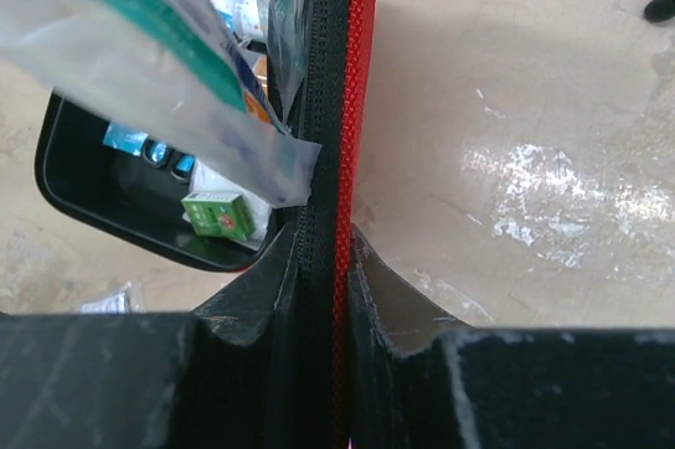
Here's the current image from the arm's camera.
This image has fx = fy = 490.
1. How far are the tips of the gripper jaws from the small green box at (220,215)? Reply in plain English.
About 24.5 cm from the small green box.
